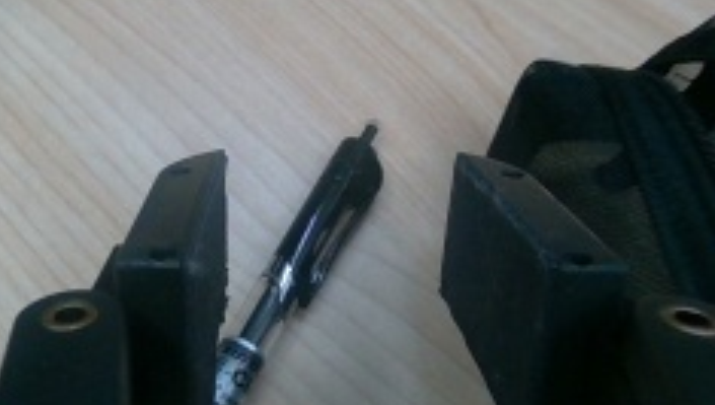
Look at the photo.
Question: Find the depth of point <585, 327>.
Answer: 7.8 centimeters.

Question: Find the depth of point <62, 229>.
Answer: 16.7 centimeters.

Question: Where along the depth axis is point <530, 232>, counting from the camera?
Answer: 8.2 centimeters.

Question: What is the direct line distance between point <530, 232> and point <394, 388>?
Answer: 9.2 centimeters.

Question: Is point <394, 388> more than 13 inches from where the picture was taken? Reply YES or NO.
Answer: NO.

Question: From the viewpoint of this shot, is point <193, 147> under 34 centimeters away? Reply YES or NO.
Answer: YES.

